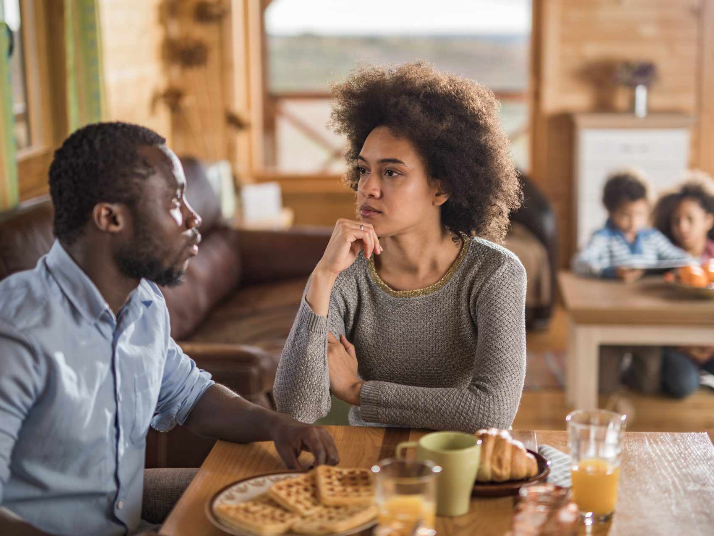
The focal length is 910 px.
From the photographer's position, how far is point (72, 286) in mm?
1229

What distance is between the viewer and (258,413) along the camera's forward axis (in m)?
1.39

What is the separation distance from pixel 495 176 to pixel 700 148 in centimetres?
436

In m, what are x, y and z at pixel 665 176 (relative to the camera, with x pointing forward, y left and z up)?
(5.50, -1.88, 0.56)

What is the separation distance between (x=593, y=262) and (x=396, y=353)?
75.2 inches

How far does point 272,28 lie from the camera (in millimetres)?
6374

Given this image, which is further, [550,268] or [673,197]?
[550,268]

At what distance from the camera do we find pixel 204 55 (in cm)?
563

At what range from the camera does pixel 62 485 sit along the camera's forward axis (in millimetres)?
1230

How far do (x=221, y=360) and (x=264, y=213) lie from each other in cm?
272

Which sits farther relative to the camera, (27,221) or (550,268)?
(550,268)

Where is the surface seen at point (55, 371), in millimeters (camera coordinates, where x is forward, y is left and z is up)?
(1174, 387, -133)

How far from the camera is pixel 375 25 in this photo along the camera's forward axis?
6706mm

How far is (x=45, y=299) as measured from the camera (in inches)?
47.4

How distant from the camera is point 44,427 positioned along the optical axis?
46.8 inches

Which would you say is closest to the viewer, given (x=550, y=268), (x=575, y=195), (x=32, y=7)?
(x=32, y=7)

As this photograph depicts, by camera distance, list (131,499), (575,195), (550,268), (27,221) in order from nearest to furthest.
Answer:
(131,499) < (27,221) < (550,268) < (575,195)

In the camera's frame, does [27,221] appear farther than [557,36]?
No

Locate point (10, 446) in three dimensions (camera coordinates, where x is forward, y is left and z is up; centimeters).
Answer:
(112, 42, -22)

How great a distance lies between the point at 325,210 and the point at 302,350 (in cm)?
438

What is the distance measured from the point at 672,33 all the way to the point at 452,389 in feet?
15.6

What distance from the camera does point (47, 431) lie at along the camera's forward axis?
1193mm

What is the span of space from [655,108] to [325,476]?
5019mm
